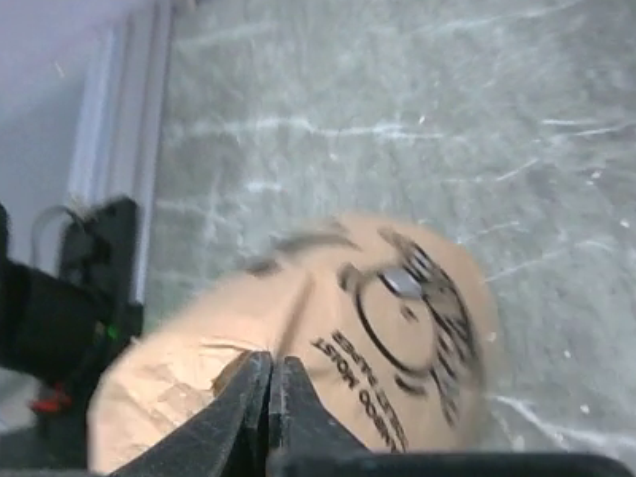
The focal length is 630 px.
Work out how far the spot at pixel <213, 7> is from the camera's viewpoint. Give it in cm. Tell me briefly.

Depth: 48.7 centimetres.

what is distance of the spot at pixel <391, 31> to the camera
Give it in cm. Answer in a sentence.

I'd say 37.7 centimetres.

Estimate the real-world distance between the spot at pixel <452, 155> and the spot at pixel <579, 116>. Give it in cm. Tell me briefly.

Estimated: 6.0 centimetres.

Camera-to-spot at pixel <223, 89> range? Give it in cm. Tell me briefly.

Approximately 44.0 centimetres.

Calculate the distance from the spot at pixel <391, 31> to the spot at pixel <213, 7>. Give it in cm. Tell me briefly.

~17.4 centimetres

